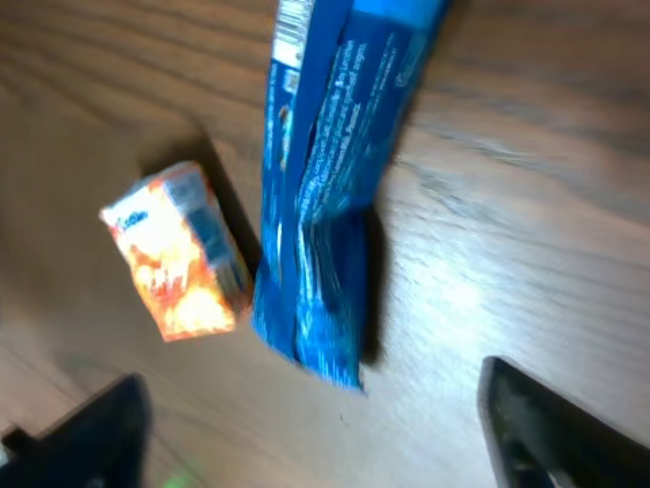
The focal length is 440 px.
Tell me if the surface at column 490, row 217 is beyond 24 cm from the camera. No
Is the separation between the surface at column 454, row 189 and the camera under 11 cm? No
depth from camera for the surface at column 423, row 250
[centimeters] 16.4 cm
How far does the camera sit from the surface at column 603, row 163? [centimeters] 12.8 cm
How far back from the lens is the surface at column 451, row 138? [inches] 5.7 in
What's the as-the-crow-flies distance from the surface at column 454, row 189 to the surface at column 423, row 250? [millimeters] 26 mm
